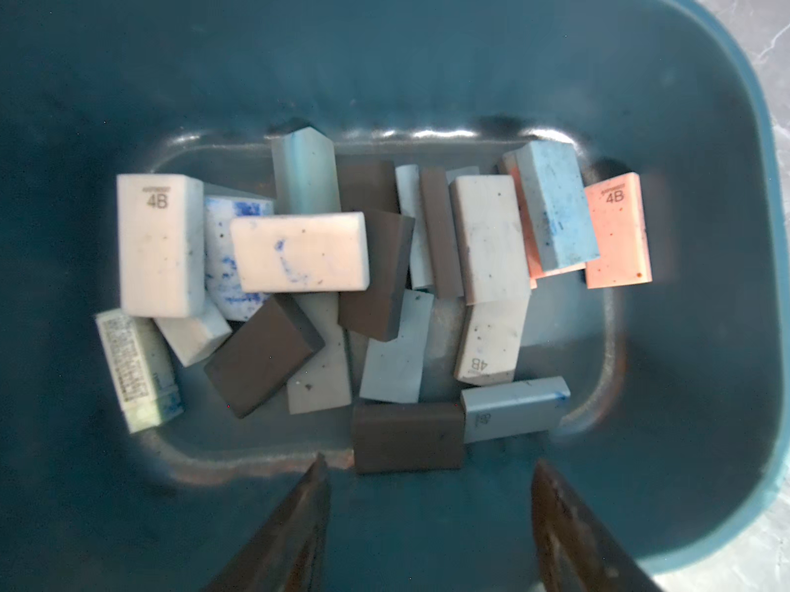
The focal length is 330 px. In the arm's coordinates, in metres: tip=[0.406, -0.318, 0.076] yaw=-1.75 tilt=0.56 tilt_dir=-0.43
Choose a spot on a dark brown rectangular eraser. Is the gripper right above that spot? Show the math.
Dark brown rectangular eraser: pixel (406, 435)
Spot straight below the gripper: (420, 434)
Error right in the picture ≈ -0.005 m
Error up in the picture ≈ -0.001 m
Picture right, in the arm's axes = (cos(yaw), sin(yaw)) = (cos(-1.75), sin(-1.75)) = (-0.178, -0.984)
Picture up, in the arm's axes = (-sin(yaw), cos(yaw)) = (0.984, -0.178)
Move = error right * picture right + error up * picture up = -0.005 * (-0.178, -0.984) + (-0.001) * (0.984, -0.178) = (0.000, 0.005) m
New position = tip + move = (0.406, -0.318) + (0.000, 0.005) = (0.406, -0.313) m
Length of the move = sqrt(0.000^2 + 0.005^2) = 0.005 m
Lined up (within 0.02 m)? 0.005 < 0.02, so yes
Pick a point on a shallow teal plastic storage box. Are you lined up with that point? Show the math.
Shallow teal plastic storage box: pixel (714, 358)
Spot straight below the gripper: (420, 434)
Error right in the picture ≈ 0.104 m
Error up in the picture ≈ 0.028 m
Picture right, in the arm's axes = (cos(yaw), sin(yaw)) = (cos(-1.75), sin(-1.75)) = (-0.178, -0.984)
Picture up, in the arm's axes = (-sin(yaw), cos(yaw)) = (0.984, -0.178)
Move = error right * picture right + error up * picture up = 0.104 * (-0.178, -0.984) + 0.028 * (0.984, -0.178) = (0.009, -0.107) m
New position = tip + move = (0.406, -0.318) + (0.009, -0.107) = (0.415, -0.425) m
Length of the move = sqrt(0.009^2 + (-0.107)^2) = 0.107 m
Lined up (within 0.02 m)? 0.107 >= 0.02, so no
